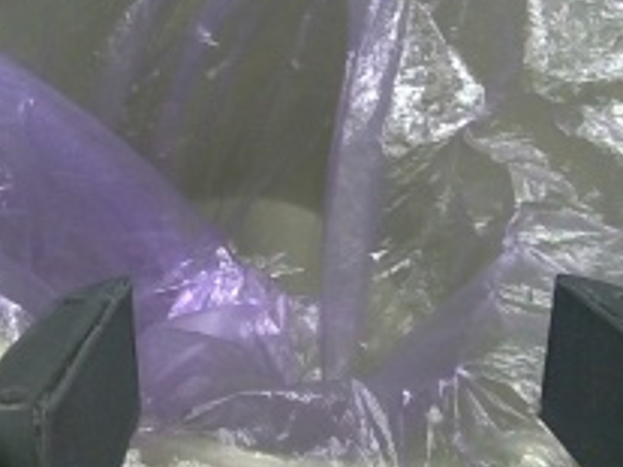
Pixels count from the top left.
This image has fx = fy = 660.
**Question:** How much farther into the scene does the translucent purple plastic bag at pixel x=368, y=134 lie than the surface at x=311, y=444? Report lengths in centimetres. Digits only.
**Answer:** 7.4

